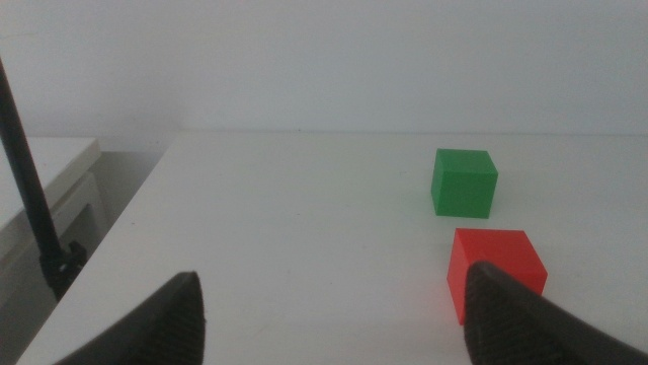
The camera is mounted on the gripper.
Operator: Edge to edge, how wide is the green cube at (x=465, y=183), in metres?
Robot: 0.060 metres
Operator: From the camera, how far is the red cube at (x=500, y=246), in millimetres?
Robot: 324 millimetres
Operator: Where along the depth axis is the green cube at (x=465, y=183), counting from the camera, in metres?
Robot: 0.443 metres
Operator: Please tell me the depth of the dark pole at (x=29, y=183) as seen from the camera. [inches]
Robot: 16.7 inches
